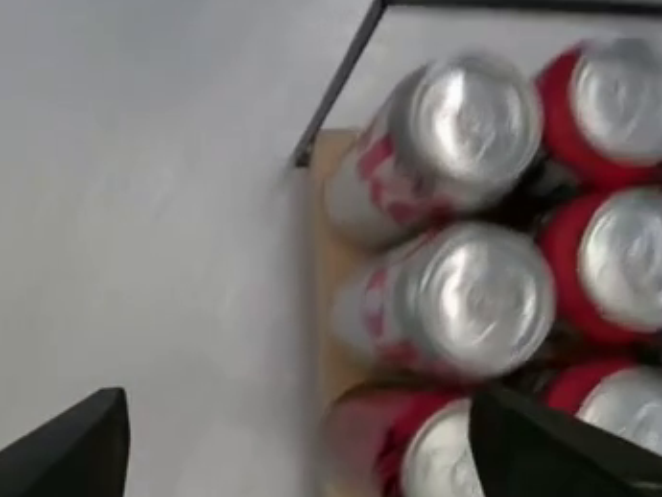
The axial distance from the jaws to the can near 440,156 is 0.16 m.
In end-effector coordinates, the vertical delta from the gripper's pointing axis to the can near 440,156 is 0.03 m up.
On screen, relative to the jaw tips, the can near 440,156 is higher.
